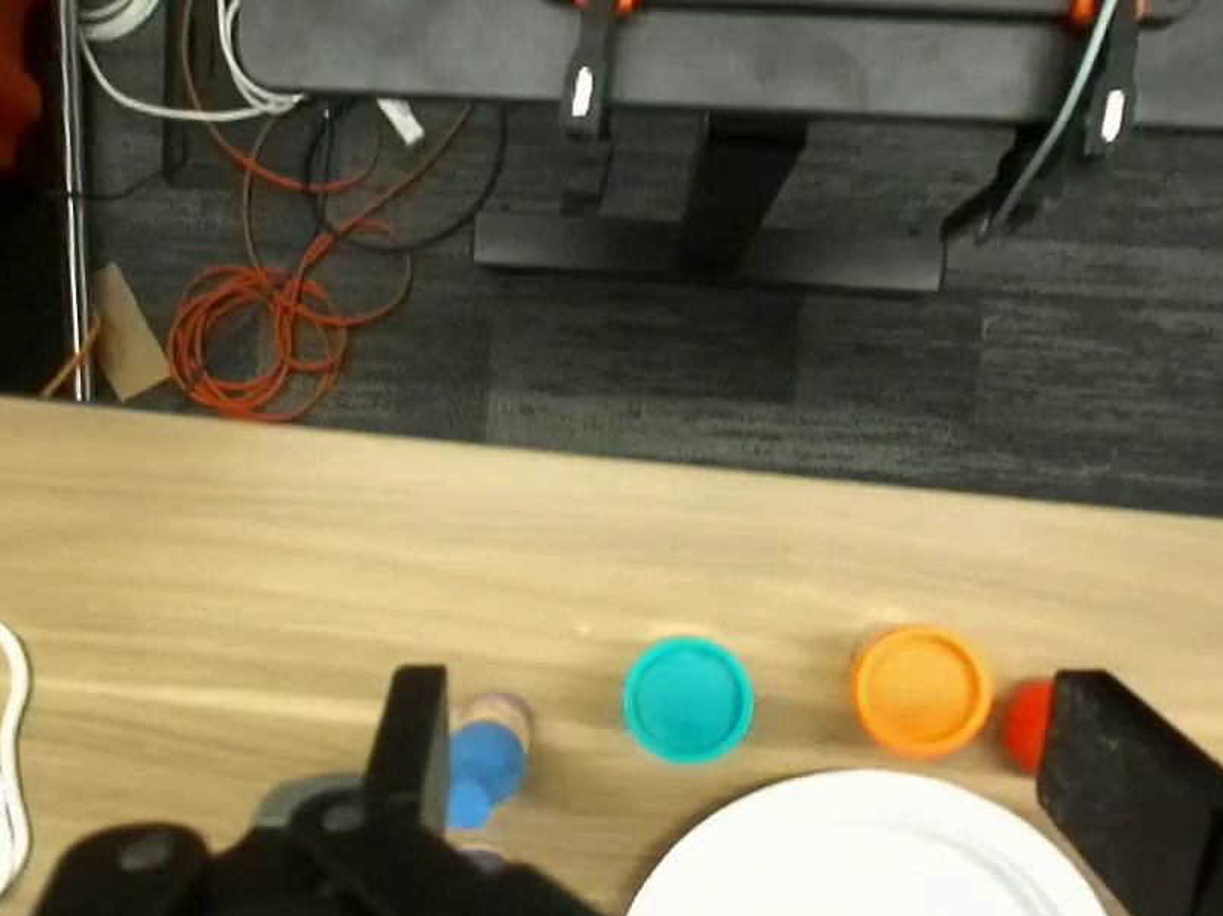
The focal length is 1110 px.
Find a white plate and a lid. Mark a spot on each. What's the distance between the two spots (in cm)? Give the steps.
White plate: pixel (869, 863), depth ≈ 48.9 cm
Lid: pixel (687, 688), depth ≈ 43.7 cm
Offset across the image ≈ 12.0 cm
Depth offset = 48.9 - 43.7 = 5.2 cm
Straight-line distance = √(offset across the image² + depth offset²) = √(12.0² + 5.2²) = 13.1 cm
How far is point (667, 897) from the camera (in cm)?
48.1
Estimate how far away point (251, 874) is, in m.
0.113
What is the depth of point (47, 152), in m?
1.484
